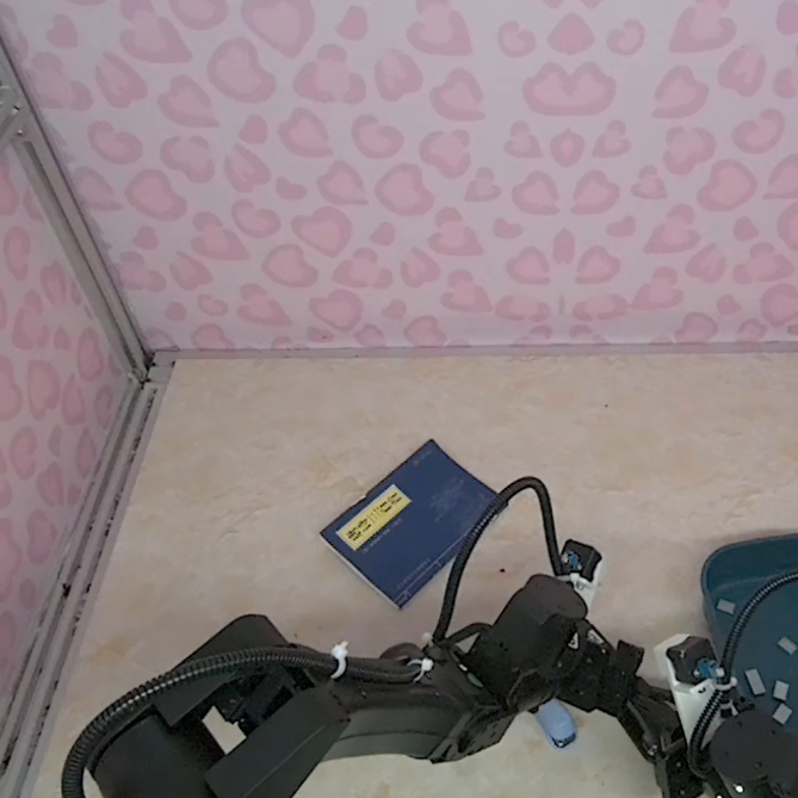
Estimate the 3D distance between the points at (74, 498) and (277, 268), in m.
0.386
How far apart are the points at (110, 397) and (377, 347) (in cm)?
36.9
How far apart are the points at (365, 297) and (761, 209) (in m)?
0.523
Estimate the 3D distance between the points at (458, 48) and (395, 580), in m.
0.581
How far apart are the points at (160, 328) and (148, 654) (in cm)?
48.8
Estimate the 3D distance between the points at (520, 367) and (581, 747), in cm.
52.5
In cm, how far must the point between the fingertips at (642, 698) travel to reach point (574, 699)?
7.2
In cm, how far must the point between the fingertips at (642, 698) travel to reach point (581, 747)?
8.8
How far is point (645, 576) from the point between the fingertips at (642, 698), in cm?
18.7
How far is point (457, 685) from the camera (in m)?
0.671
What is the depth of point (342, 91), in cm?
98.3
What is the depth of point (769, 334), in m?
1.260
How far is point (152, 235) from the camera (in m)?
1.123
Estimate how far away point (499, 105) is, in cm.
99.7
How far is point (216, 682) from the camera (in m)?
0.500
